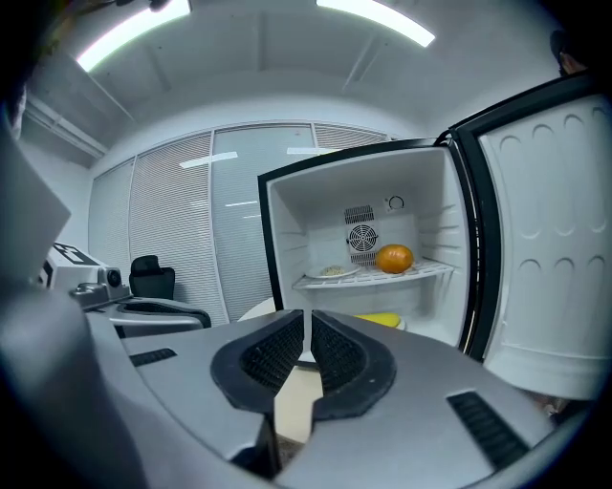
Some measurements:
> Am I right that the surface at (180, 179) is closer to the camera than the surface at (412, 251), or not? Format: JSON
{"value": false}
> Kindly provide the distance between the surface at (191, 179) and the surface at (412, 251). (in cm) Format: JSON
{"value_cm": 175.5}
> Measure the surface at (326, 177) to the surface at (343, 302), straight line. (in cm) Format: JSON
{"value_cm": 37.8}
